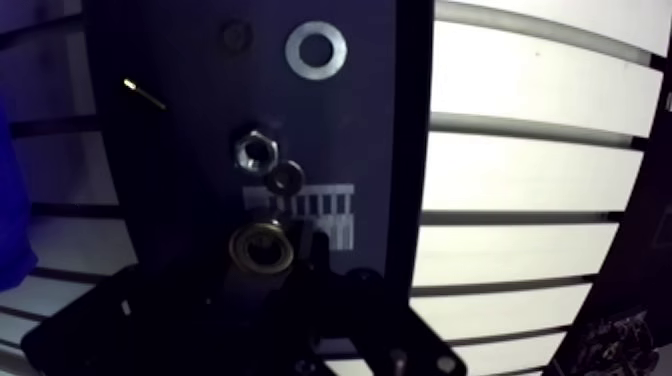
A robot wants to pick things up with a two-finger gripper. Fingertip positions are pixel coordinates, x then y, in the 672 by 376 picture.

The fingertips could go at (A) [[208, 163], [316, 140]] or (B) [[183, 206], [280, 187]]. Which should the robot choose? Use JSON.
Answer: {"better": "A", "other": "misses"}

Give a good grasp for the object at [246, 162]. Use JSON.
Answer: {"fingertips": [[214, 128], [304, 164]]}

